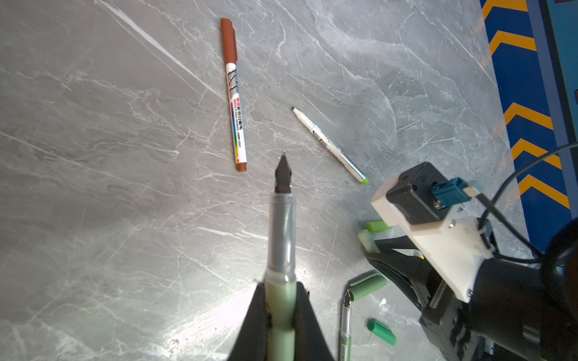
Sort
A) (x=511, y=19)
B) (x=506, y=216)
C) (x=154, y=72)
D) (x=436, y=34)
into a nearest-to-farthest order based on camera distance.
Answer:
(x=154, y=72) → (x=436, y=34) → (x=506, y=216) → (x=511, y=19)

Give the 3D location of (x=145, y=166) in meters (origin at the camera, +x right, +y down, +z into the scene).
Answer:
(-0.122, -0.011, 0.168)

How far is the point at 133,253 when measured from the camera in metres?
0.162

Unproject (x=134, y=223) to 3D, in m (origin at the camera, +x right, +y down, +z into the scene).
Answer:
(-0.127, 0.033, 0.163)

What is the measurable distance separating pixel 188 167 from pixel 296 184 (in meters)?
0.112

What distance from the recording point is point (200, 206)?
186mm

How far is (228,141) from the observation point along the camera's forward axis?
20.1cm

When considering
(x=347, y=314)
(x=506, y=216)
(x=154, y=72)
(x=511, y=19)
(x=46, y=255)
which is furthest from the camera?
(x=511, y=19)

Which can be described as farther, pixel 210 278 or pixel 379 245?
pixel 379 245

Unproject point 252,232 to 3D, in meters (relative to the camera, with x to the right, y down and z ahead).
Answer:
(-0.037, 0.049, 0.206)

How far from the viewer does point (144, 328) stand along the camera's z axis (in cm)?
16.2

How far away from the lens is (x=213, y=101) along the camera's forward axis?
19.6cm

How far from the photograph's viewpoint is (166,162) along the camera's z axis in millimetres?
175

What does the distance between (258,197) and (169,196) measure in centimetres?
8.0

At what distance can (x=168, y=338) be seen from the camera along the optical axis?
0.555 ft

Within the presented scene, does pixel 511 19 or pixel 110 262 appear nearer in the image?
pixel 110 262

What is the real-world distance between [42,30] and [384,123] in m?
0.362

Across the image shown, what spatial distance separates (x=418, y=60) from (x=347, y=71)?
165 millimetres

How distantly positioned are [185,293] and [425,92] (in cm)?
43.4

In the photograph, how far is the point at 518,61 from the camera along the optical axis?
0.492 m

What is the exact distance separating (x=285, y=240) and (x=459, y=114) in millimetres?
476

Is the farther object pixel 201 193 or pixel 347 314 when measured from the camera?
pixel 347 314

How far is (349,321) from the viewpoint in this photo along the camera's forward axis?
9.70 inches
